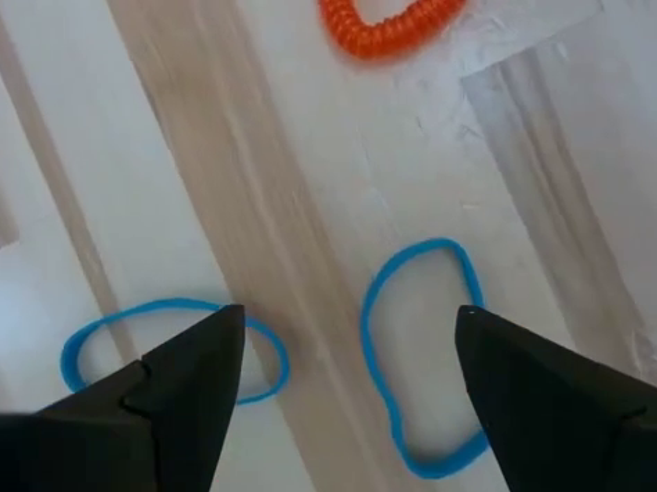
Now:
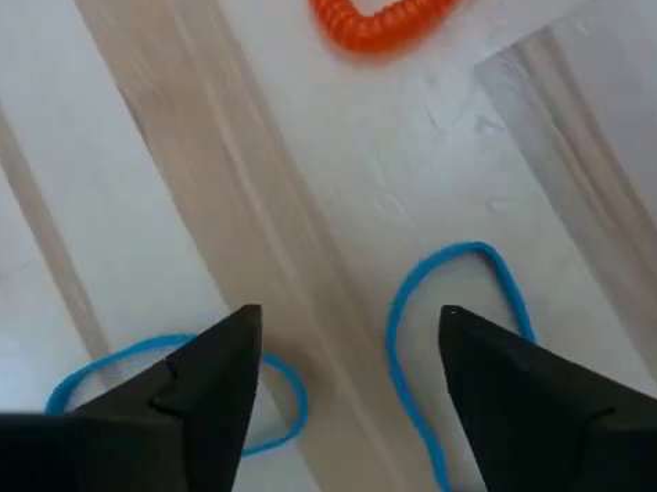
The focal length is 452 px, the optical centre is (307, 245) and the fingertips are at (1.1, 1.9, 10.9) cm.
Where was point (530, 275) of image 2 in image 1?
[490, 271]
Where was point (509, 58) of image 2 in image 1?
[494, 75]
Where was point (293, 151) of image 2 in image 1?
[292, 142]
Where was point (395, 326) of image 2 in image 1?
[370, 305]
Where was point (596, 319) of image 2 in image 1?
[543, 313]
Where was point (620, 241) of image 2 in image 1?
[572, 248]
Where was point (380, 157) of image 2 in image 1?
[370, 154]
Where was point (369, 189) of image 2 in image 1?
[358, 183]
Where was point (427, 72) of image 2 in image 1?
[420, 79]
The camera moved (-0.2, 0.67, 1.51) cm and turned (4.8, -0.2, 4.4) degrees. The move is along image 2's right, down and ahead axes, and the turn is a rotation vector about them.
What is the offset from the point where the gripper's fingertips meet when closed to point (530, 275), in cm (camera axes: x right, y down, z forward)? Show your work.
Same point in image 1: (490, 271)
Lens distortion: small
Without the rotation = (490, 271) rotated by (-4.8, 0.2, -4.4) degrees = (496, 295)
Parallax in x = 496 - 530 = -34 px
Pixels from centre = 496 - 307 = 189 px
Depth = (focal length × move right - pixels from centre × move ahead) / parallax = (452 × (-0.2) - 189 × 1.51) / (-34) = (-90.4 - 285.39) / (-34) = -375.79 / (-34) = 11.1 cm
Right of the camera = (x - centre x) × depth / focal length = (530 - 307) × 11.1 / 452 = 5.5 cm
Down from the camera = (y - centre y) × depth / focal length = (275 - 245) × 11.1 / 452 = 0.7 cm
Offset = (right, down, depth) - fingertips = (5.5, 0.7, 11.1) - (1.1, 1.9, 10.9) = (4.4, -1.2, 0.2) cm
If I closed now, would that point be between the fingertips? maybe
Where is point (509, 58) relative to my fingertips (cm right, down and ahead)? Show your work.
Same point in image 1: (494, 75)
Lens distortion: small
Without the rotation = (494, 75) rotated by (-4.8, 0.2, -4.4) degrees = (479, 103)
Parallax in y = 103 - 58 = 45 px
Pixels from centre = 103 - 245 = -142 px
Depth = (focal length × move down - pixels from centre × move ahead) / parallax = (452 × 0.67 - (-142) × 1.51) / 45 = (302.84 - (-214.42)) / 45 = 517.26 / 45 = 11.5 cm
Right of the camera = (x - centre x) × depth / focal length = (509 - 307) × 11.5 / 452 = 5.1 cm
Down from the camera = (y - centre y) × depth / focal length = (58 - 245) × 11.5 / 452 = -4.8 cm
Offset = (right, down, depth) - fingertips = (5.1, -4.8, 11.5) - (1.1, 1.9, 10.9) = (4.0, -6.7, 0.6) cm
If I closed now, would that point be between the fingertips? no
